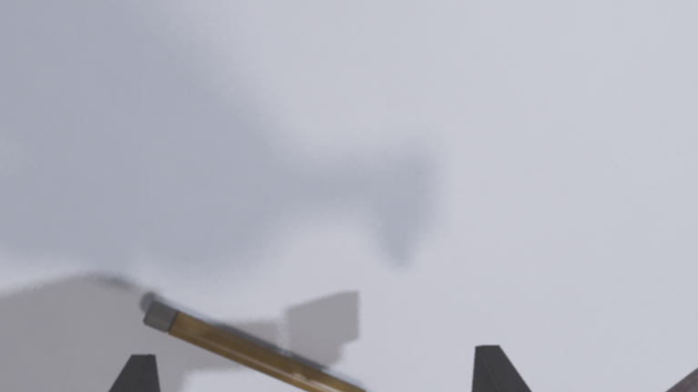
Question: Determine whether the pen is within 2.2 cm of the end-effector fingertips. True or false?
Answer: false

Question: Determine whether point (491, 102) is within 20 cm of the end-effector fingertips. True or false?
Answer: true

